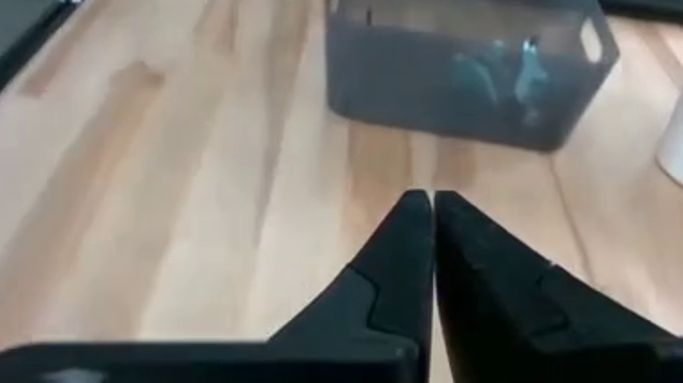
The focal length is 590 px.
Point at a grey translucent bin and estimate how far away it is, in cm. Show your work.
Location: (466, 63)
Edges: (326, 28), (608, 72)
Apparent span = sqrt((608 - 326)^2 + (72 - 28)^2) = 285 px
True span: about 18.5 cm
Depth = focal length * true span / apparent span = 590 * 18.5 / 285 = 38.3 cm
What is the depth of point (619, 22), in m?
0.595
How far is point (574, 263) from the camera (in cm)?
34.2
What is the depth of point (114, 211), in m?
0.320
